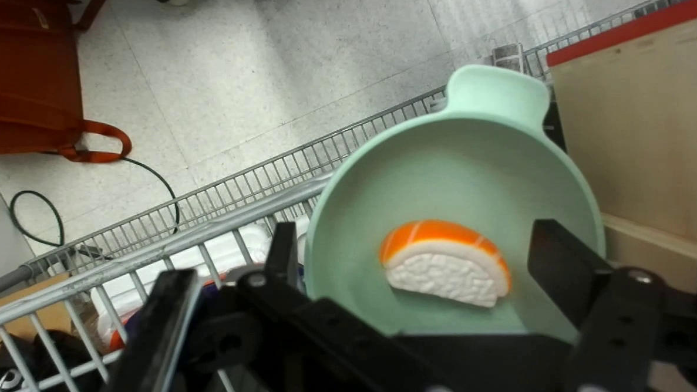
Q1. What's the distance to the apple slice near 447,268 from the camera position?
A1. The apple slice near 447,268 sits about 7.6 inches away.

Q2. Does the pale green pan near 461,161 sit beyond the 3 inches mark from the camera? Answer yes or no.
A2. yes

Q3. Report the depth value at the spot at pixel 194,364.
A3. Close to 3.5 inches.

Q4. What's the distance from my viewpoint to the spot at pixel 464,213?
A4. It's roughly 7.6 inches from the lens.

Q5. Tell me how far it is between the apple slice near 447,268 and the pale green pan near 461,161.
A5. Approximately 1.9 inches.

